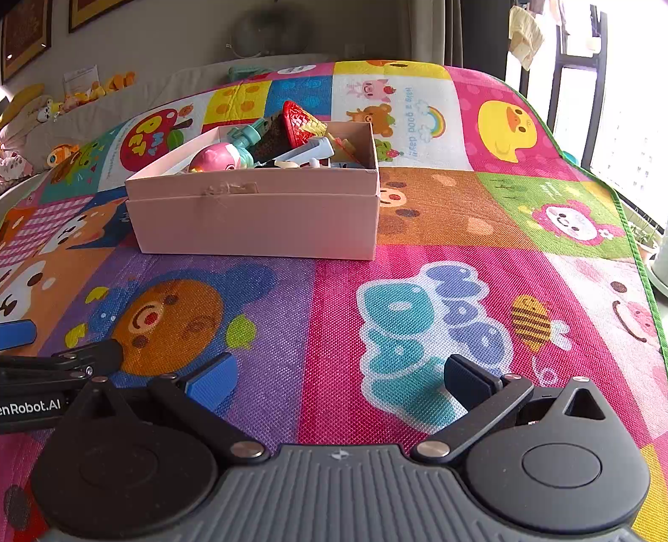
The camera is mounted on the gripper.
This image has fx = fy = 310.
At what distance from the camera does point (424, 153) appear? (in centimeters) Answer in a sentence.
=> The distance from the camera to point (424, 153) is 41.9 cm.
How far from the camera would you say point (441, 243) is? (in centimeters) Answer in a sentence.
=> The depth at point (441, 243) is 24.8 cm.
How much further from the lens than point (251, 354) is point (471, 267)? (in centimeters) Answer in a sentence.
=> The range offset of point (471, 267) beyond point (251, 354) is 6.2 cm.
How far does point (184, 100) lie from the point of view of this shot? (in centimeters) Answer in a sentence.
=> The distance between the camera and point (184, 100) comes out to 45.9 cm.
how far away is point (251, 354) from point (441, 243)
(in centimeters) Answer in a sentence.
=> Going straight from point (441, 243) to point (251, 354) covers 17.2 cm.
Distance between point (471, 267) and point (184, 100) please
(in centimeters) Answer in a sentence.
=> Point (471, 267) and point (184, 100) are 53.6 cm apart.
